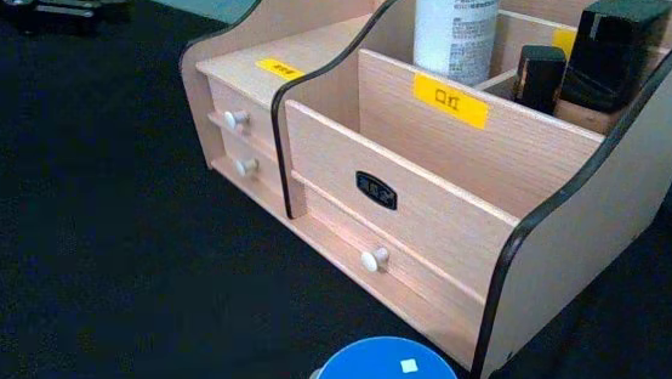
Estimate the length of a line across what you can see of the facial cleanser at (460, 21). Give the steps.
Physical span ≈ 4.2 cm
Edges: (416, 18), (495, 25)
Apparent span = √((495 - 416)² + (25 - 18)²) = 79 px
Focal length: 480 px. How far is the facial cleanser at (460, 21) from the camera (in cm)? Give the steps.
Depth = focal length · physical span / apparent span = 480 · 4.2 / 79 = 25.5 cm
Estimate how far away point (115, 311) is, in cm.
27.8
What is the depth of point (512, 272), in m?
0.183
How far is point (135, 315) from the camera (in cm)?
27.6
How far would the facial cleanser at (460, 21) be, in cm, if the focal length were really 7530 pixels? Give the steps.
Depth = focal length · physical span / apparent span = 7530 · 4.2 / 79 = 400.3 cm
